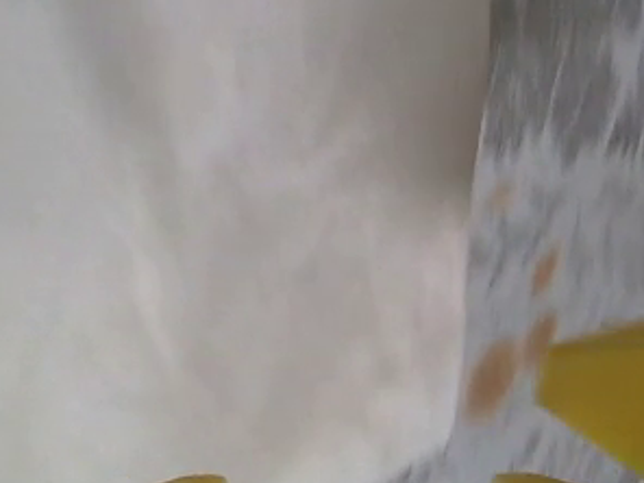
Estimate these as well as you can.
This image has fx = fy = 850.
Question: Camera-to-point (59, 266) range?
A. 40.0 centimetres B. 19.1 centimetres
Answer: B. 19.1 centimetres

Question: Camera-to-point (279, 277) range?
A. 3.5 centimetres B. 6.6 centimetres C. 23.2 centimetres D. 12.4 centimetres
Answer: C. 23.2 centimetres

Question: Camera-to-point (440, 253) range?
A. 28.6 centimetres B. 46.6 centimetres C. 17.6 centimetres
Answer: A. 28.6 centimetres

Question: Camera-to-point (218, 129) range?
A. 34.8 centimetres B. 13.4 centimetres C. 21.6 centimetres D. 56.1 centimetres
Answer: C. 21.6 centimetres

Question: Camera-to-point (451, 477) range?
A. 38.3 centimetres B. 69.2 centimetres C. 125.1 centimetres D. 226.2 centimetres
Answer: A. 38.3 centimetres

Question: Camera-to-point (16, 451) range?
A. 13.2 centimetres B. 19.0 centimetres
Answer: B. 19.0 centimetres

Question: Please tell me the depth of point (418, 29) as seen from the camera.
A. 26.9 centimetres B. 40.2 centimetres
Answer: A. 26.9 centimetres

